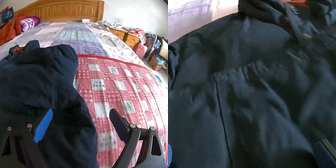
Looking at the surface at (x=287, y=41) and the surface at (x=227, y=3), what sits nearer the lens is the surface at (x=287, y=41).
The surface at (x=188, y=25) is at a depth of 28.8 cm.
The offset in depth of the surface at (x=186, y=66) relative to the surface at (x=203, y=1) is -16.9 cm.
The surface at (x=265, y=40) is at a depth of 19.8 cm.
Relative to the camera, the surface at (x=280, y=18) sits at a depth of 21.8 cm.
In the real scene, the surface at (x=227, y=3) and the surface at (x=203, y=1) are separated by 8.2 cm, point to point.
